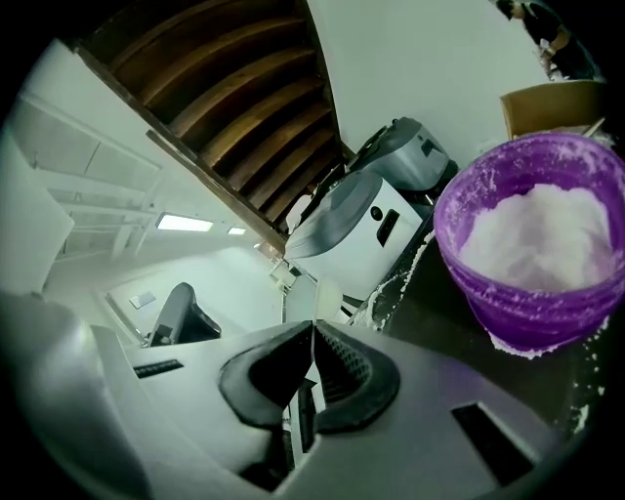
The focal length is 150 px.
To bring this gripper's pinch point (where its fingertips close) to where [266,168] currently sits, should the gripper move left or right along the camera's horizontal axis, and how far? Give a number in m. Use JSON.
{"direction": "left", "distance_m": 0.410}

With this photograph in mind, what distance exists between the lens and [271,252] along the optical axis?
5.042 metres

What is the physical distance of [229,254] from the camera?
3.458 metres

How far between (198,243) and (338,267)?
10.618 feet

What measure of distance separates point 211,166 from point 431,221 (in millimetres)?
1158

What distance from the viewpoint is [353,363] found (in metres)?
0.064

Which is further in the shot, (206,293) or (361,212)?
(206,293)

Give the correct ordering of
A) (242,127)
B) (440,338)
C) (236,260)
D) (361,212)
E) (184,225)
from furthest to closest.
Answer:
(236,260)
(184,225)
(242,127)
(361,212)
(440,338)

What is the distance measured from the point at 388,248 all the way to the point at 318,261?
24.7cm

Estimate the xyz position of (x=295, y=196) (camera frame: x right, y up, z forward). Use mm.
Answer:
(-214, 571, 1552)

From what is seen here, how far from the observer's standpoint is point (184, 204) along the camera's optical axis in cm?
168.6

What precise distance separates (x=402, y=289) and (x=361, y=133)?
1650 mm

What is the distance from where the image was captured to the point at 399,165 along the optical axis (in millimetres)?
713

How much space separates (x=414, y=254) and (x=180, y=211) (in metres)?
2.700

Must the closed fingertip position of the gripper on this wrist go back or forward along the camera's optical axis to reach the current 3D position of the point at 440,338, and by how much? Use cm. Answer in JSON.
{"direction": "forward", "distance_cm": 4.9}

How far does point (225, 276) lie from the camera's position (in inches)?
99.68

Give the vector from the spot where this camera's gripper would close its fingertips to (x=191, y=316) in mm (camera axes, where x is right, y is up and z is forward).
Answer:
(-182, -51, 69)

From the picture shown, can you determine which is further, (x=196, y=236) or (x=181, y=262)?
(x=196, y=236)

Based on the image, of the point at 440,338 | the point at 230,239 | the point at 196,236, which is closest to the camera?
the point at 440,338

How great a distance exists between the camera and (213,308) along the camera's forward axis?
1679 mm

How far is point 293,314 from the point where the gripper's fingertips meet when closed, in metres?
3.036

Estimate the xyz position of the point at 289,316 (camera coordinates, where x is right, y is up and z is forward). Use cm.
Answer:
(-53.1, -142.1, 289.5)

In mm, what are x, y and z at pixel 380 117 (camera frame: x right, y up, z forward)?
(572, 1151, 973)

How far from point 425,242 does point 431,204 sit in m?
0.637

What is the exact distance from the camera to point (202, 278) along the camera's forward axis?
6.428ft

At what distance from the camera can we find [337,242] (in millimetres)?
460

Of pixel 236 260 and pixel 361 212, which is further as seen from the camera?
pixel 236 260
